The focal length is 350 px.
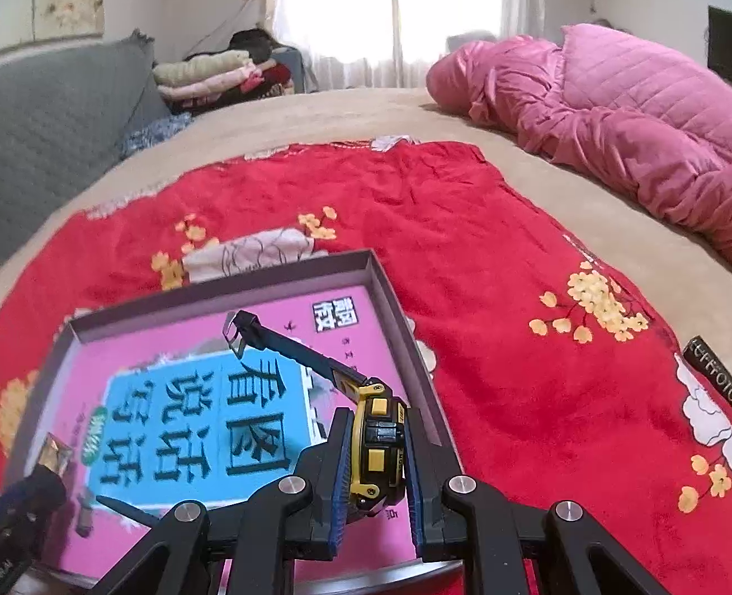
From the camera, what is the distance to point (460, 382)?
0.675 feet

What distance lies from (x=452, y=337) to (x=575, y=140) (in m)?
0.548

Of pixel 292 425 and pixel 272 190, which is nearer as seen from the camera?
pixel 292 425

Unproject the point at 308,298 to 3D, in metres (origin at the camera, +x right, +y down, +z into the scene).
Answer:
(-0.046, 0.000, 0.273)

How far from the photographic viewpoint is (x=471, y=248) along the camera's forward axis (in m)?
0.324

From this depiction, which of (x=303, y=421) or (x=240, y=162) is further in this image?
(x=240, y=162)

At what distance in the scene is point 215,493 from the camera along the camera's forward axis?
0.499 feet

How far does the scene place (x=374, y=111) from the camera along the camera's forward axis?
3.095 ft

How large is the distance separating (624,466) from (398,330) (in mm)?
169

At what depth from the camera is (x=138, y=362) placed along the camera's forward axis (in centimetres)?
23.1

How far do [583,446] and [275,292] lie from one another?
0.248 meters

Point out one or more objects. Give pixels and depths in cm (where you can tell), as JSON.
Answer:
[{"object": "small black label tag", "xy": [716, 379]}, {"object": "pink quilted jacket", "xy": [638, 130], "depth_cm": 40.8}]

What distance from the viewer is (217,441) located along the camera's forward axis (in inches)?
6.99

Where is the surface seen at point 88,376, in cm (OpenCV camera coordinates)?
(-24.1, 6.0, 22.1)

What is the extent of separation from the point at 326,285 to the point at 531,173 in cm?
45.0

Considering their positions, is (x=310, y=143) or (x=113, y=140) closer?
(x=310, y=143)

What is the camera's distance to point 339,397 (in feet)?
0.653

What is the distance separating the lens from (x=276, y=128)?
83.4 cm
